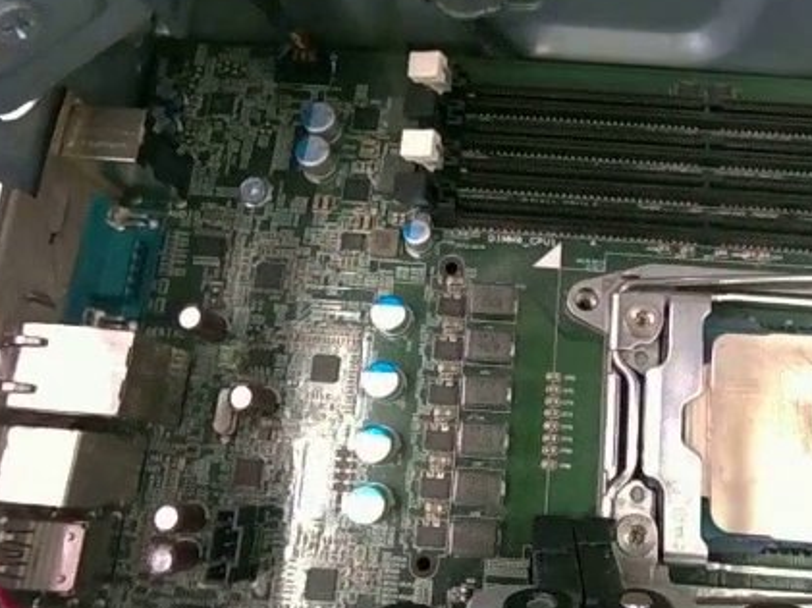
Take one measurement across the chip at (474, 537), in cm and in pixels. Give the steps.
Actual span ≈ 1.0 cm
Endpoints: (450, 537), (498, 537)
Span in pixels = 498 − 450 = 48 px
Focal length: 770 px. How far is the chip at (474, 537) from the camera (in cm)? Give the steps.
Depth = focal length × actual span ÷ span in pixels = 770 × 1.0 ÷ 48 = 16.0 cm
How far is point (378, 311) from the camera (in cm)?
17.0
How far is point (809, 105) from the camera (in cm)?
19.2
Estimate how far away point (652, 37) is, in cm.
19.3
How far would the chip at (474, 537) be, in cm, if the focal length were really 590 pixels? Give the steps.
Depth = focal length × actual span ÷ span in pixels = 590 × 1.0 ÷ 48 = 12.3 cm
